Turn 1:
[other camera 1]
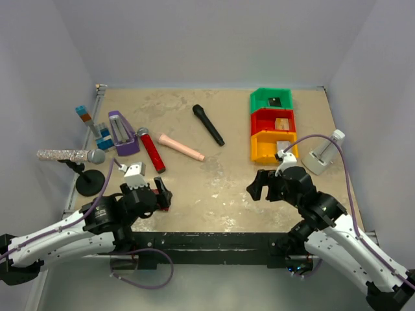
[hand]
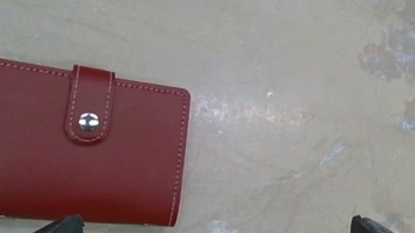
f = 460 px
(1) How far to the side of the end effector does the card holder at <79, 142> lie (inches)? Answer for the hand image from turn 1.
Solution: left 2.9 in
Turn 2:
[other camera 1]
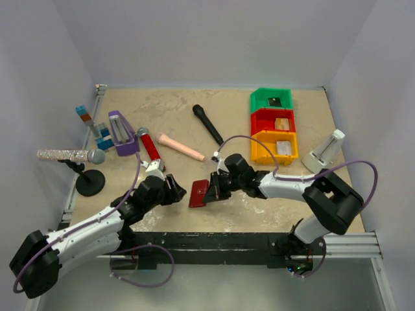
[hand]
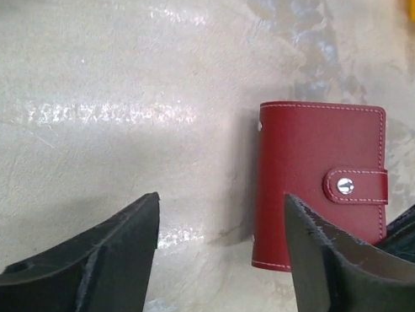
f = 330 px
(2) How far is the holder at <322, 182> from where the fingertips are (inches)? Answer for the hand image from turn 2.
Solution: 2.9 in
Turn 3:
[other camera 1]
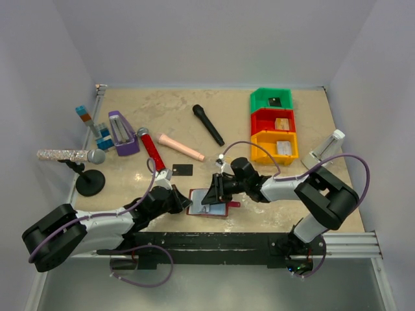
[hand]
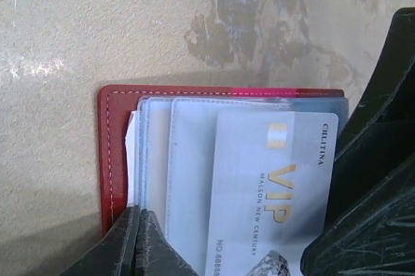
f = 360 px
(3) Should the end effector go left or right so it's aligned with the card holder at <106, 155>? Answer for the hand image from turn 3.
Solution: left
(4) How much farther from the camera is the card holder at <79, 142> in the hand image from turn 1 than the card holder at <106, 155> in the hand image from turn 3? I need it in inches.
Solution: 3.6 in
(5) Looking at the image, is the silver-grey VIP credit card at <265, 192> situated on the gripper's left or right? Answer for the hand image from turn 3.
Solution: right
